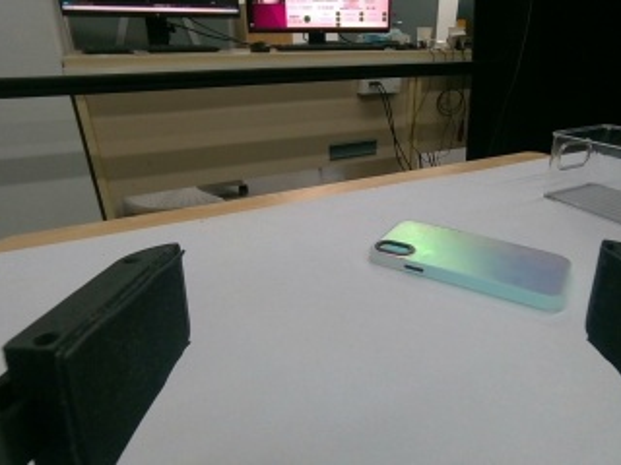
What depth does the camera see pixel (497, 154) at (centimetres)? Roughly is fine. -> 157 centimetres or so.
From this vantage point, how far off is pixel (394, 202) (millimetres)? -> Close to 458 millimetres.
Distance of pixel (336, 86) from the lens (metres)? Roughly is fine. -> Around 1.51 metres.
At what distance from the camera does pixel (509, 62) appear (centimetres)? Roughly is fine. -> 140 centimetres.
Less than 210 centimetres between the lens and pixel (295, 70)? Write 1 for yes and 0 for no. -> 1
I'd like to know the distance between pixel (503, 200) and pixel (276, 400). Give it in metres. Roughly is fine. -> I'd say 0.36 metres.
